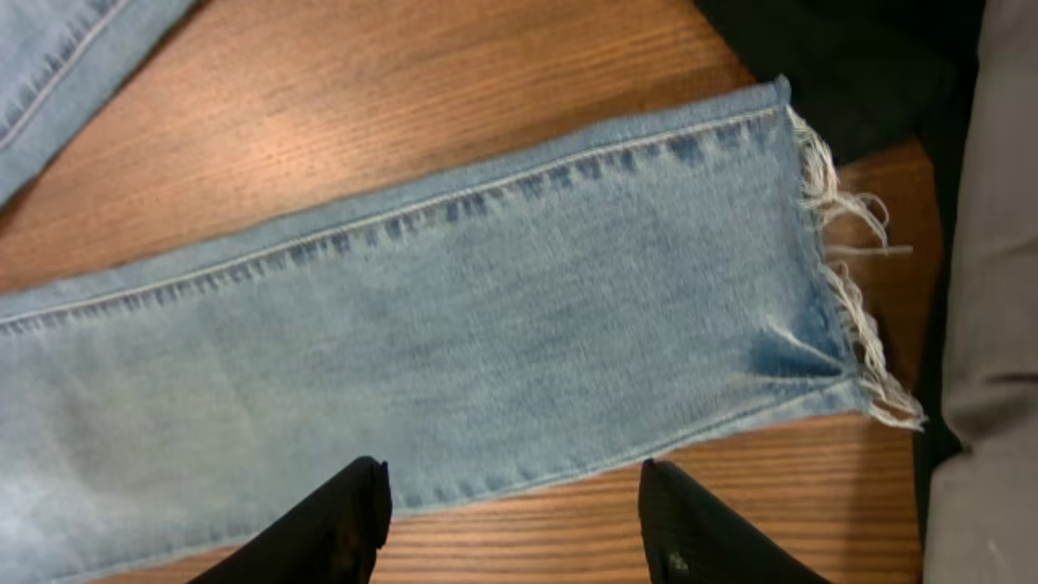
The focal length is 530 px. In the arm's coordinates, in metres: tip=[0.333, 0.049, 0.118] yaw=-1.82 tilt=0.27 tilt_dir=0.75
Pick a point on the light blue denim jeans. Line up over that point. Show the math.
Light blue denim jeans: at (568, 309)
Where the gripper would land: (588, 290)
Gap right in the picture ≈ -0.007 m
Gap up in the picture ≈ -0.008 m
Picture right, in the arm's axes = (cos(yaw), sin(yaw)) = (cos(-1.82), sin(-1.82)) = (-0.247, -0.969)
Picture up, in the arm's axes = (-sin(yaw), cos(yaw)) = (0.969, -0.247)
Move = gap right · picture right + gap up · picture up = -0.007 · (-0.247, -0.969) + (-0.008) · (0.969, -0.247) = (-0.006, 0.009) m
Target = tip + move = (0.333, 0.049) + (-0.006, 0.009) = (0.327, 0.058) m
Distance to move = √((-0.006)² + 0.009²) = 0.011 m
Lined up to begin with (within 0.02 m)? 0.011 < 0.02, so yes
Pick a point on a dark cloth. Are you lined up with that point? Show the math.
Dark cloth: at (873, 57)
Where the gripper would land: (588, 290)
Gap right in the picture ≈ 0.085 m
Gap up in the picture ≈ 0.085 m
Picture right, in the arm's axes = (cos(yaw), sin(yaw)) = (cos(-1.82), sin(-1.82)) = (-0.247, -0.969)
Picture up, in the arm's axes = (-sin(yaw), cos(yaw)) = (0.969, -0.247)
Move = gap right · picture right + gap up · picture up = 0.085 · (-0.247, -0.969) + 0.085 · (0.969, -0.247) = (0.061, -0.103) m
Target = tip + move = (0.333, 0.049) + (0.061, -0.103) = (0.394, -0.054) m
Distance to move = √(0.061² + (-0.103)²) = 0.120 m
Lined up (within 0.02 m)? 0.120 ≥ 0.02, so no
